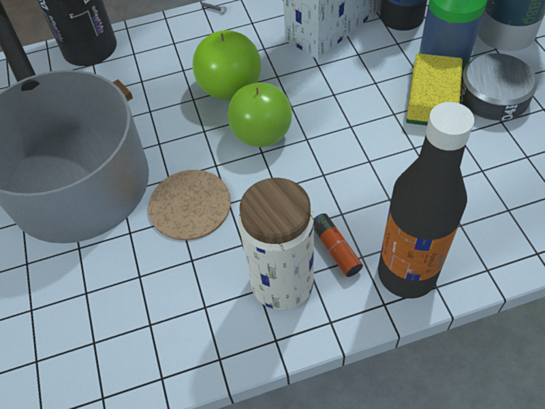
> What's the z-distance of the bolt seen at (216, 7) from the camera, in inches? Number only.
33.1
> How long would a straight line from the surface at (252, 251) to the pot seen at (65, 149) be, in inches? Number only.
13.1
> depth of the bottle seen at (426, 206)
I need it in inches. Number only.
18.1
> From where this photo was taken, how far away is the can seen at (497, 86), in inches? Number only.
27.0
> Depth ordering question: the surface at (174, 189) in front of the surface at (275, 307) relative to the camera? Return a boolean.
false
